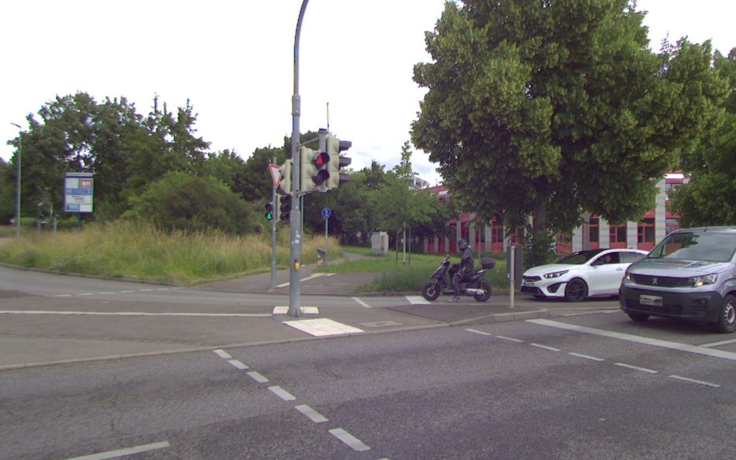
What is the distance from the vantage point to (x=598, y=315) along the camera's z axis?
10518 mm

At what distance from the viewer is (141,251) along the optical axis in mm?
22726

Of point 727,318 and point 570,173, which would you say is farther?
point 570,173

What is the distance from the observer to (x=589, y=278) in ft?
46.9

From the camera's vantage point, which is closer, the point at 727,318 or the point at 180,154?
the point at 727,318

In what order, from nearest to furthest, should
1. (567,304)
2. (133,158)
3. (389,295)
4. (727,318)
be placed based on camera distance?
(727,318), (567,304), (389,295), (133,158)

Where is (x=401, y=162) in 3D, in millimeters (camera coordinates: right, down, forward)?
(1720, -3345, 28298)

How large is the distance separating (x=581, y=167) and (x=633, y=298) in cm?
955

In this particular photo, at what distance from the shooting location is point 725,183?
25263mm

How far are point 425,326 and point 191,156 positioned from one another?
2969cm

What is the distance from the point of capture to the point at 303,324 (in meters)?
9.14

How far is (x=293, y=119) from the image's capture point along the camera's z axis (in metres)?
10.3

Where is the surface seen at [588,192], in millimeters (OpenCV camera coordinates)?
(7836, -1269, 19417)

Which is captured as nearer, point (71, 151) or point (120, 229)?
point (120, 229)

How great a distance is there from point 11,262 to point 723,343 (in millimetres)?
25411

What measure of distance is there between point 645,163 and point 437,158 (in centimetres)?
673

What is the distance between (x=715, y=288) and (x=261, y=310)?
26.0ft

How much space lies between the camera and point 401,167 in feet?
90.6

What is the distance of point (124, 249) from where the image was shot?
2262 centimetres

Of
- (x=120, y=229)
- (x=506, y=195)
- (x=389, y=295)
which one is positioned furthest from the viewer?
(x=120, y=229)

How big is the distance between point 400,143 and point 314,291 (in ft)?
42.8

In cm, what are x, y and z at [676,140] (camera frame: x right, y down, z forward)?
(920, -255, 1624)

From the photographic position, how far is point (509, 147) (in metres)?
17.6
